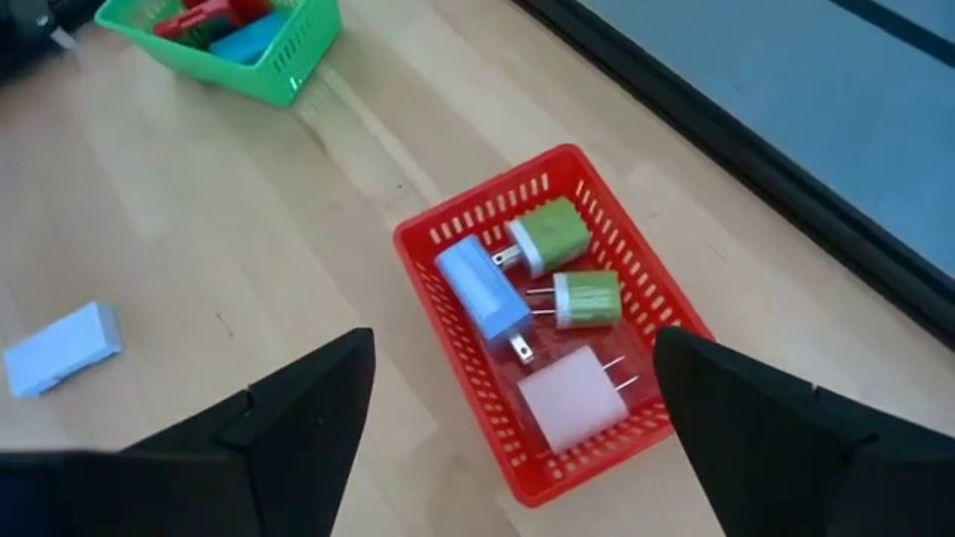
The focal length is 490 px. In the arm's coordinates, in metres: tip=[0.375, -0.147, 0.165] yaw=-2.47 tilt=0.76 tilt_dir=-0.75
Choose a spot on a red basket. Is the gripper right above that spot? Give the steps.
Red basket: pixel (542, 475)
Going straight down, the gripper lands at: (538, 415)
Offset right in the image ≈ 0.001 m
Offset up in the image ≈ -0.028 m
Image right, in the arm's axes = (cos(yaw), sin(yaw)) = (cos(-2.47), sin(-2.47)) = (-0.783, -0.622)
Image up, in the arm's axes = (-sin(yaw), cos(yaw)) = (0.622, -0.783)
Move = offset right × image right + offset up × image up = 0.001 × (-0.783, -0.622) + (-0.028) × (0.622, -0.783) = (-0.018, 0.021) m
Goal = tip + move = (0.375, -0.147) + (-0.018, 0.021) = (0.357, -0.126) m
Distance to move = √((-0.018)² + 0.021²) = 0.028 m
Lined up (within 0.02 m)? 0.028 ≥ 0.02, so no
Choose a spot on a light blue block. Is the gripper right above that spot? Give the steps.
Light blue block: pixel (78, 342)
Going straight down, the gripper lands at: (538, 415)
Offset right in the image ≈ -0.290 m
Offset up in the image ≈ 0.047 m
Image right, in the arm's axes = (cos(yaw), sin(yaw)) = (cos(-2.47), sin(-2.47)) = (-0.783, -0.622)
Image up, in the arm's axes = (-sin(yaw), cos(yaw)) = (0.622, -0.783)
Move = offset right × image right + offset up × image up = -0.290 × (-0.783, -0.622) + 0.047 × (0.622, -0.783) = (0.256, 0.144) m
Goal = tip + move = (0.375, -0.147) + (0.256, 0.144) = (0.631, -0.003) m
Distance to move = √(0.256² + 0.144²) = 0.294 m
Lined up (within 0.02 m)? 0.294 ≥ 0.02, so no
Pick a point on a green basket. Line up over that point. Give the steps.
Green basket: pixel (270, 81)
Going straight down, the gripper lands at: (538, 415)
Offset right in the image ≈ -0.179 m
Offset up in the image ≈ 0.227 m
Image right, in the arm's axes = (cos(yaw), sin(yaw)) = (cos(-2.47), sin(-2.47)) = (-0.783, -0.622)
Image up, in the arm's axes = (-sin(yaw), cos(yaw)) = (0.622, -0.783)
Move = offset right × image right + offset up × image up = -0.179 × (-0.783, -0.622) + 0.227 × (0.622, -0.783) = (0.281, -0.066) m
Goal = tip + move = (0.375, -0.147) + (0.281, -0.066) = (0.656, -0.213) m
Distance to move = √(0.281² + (-0.066)²) = 0.289 m
Lined up before the move (within 0.02 m)? 0.289 ≥ 0.02, so no
